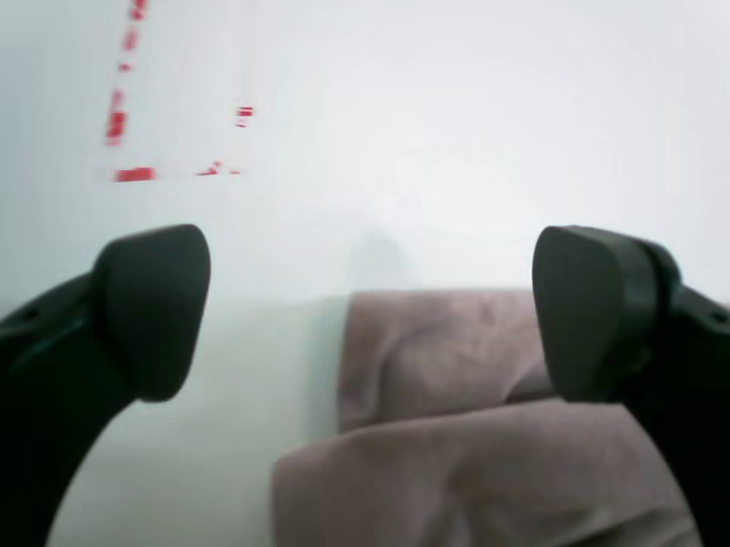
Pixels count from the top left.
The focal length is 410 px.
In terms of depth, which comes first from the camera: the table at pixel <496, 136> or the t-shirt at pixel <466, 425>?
The t-shirt sits closer.
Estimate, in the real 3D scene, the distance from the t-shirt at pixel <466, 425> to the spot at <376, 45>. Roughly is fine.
That's roughly 20 cm.
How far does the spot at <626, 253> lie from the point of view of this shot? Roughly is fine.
Close to 7 cm.
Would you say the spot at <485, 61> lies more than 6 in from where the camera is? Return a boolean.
true
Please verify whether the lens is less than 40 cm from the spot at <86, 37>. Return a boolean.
true
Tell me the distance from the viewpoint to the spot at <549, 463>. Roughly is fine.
It's about 14 cm away.
